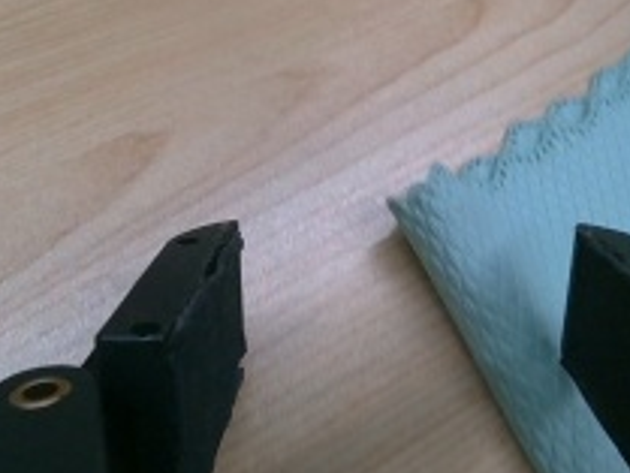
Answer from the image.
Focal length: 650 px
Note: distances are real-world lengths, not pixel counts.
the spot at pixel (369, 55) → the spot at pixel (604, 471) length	3.8 inches
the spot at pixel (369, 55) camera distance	5.7 inches
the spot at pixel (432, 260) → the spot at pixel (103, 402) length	2.2 inches
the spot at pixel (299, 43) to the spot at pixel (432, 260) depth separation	1.5 inches
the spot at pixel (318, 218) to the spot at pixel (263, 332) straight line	1.0 inches
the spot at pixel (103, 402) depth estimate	2.7 inches
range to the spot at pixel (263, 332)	4.6 inches
